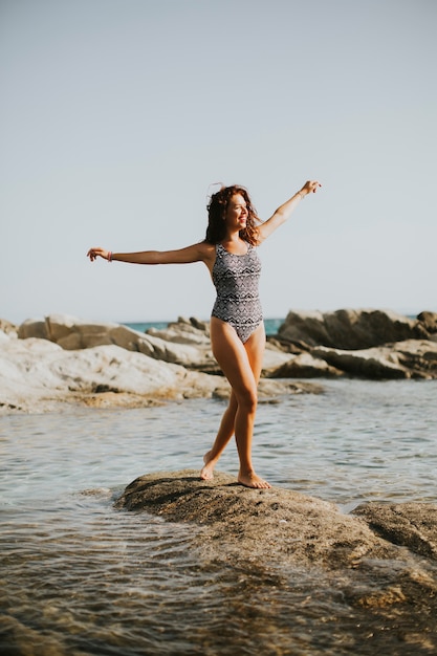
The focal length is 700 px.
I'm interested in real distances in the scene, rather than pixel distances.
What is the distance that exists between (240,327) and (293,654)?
301cm

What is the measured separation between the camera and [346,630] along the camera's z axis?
3568 millimetres

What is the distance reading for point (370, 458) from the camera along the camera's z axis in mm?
9203

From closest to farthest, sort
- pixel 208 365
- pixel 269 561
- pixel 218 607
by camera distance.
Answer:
pixel 218 607 < pixel 269 561 < pixel 208 365

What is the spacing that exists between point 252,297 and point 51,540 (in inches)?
99.1

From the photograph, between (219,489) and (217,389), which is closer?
(219,489)

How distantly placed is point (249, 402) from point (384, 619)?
242 cm

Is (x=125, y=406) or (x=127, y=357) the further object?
(x=127, y=357)

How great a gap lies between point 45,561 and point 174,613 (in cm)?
130

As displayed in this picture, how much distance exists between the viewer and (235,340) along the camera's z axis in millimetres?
5793

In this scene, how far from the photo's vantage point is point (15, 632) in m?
3.53

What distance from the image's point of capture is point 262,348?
6059mm

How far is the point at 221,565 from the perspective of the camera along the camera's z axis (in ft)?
14.8

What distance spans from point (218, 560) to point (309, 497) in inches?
65.3

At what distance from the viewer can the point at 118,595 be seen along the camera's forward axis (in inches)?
160

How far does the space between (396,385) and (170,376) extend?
8.01 meters

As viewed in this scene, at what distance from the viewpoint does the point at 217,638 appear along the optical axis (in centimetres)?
347

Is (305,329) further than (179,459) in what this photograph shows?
Yes

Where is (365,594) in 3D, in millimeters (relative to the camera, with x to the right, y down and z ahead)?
(833, 1513, 3980)

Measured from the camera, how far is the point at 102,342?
24.5m

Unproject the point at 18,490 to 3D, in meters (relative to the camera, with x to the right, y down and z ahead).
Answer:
(-2.04, 1.66, 7.16)

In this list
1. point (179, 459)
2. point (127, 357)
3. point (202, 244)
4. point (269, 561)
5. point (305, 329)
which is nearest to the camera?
point (269, 561)

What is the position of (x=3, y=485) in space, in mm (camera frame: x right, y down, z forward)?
(-2272, 1668, 7418)
